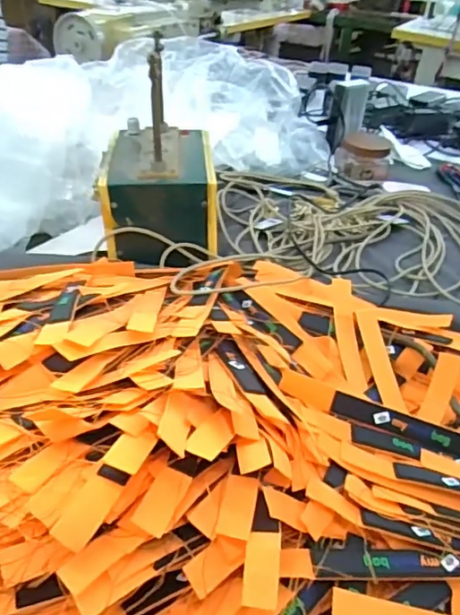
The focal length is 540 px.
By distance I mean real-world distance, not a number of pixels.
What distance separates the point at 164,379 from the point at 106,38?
93.4 cm

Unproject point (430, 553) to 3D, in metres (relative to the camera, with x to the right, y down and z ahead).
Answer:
(0.135, 0.165, 0.362)

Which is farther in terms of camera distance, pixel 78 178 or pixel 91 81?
pixel 91 81

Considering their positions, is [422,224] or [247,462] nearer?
[247,462]

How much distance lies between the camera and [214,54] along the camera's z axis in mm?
931

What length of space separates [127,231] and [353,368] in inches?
11.72

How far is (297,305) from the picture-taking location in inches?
23.01

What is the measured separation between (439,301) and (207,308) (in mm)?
306

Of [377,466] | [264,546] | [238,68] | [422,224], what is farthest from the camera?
[238,68]

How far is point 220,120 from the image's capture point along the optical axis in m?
0.867

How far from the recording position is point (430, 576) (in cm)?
35.7

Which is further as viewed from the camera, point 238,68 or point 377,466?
point 238,68

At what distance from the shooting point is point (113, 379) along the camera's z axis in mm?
383

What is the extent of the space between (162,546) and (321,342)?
27.5 cm

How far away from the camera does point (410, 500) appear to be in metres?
0.389

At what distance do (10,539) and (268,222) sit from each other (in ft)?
1.847

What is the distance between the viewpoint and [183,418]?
34.0 centimetres

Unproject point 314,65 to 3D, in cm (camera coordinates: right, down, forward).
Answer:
(25.0, -71.3, 161.9)

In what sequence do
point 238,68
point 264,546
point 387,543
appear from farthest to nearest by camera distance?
point 238,68 > point 387,543 > point 264,546

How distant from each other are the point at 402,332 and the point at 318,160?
0.460 m

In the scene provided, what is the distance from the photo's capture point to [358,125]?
1017mm

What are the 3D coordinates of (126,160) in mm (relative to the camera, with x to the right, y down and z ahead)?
(-123, -174, 647)

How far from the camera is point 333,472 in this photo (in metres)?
0.395
